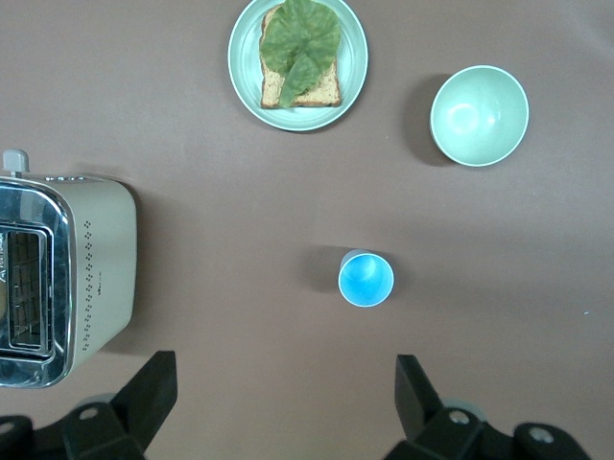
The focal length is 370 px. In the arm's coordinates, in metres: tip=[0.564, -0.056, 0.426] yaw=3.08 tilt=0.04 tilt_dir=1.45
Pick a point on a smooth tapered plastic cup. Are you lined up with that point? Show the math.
Smooth tapered plastic cup: at (366, 273)
Where the gripper would land: (304, 239)
Gap right in the picture ≈ 0.095 m
Gap up in the picture ≈ -0.053 m
Picture right, in the arm's axes = (cos(yaw), sin(yaw)) = (cos(3.08), sin(3.08)) = (-0.998, 0.062)
Picture up, in the arm's axes = (-sin(yaw), cos(yaw)) = (-0.062, -0.998)
Move = gap right · picture right + gap up · picture up = 0.095 · (-0.998, 0.062) + (-0.053) · (-0.062, -0.998) = (-0.092, 0.059) m
Target = tip + move = (0.564, -0.056) + (-0.092, 0.059) = (0.472, 0.003) m
Length of the move = √((-0.092)² + 0.059²) = 0.109 m
Lined up (within 0.02 m)? 0.109 ≥ 0.02, so no
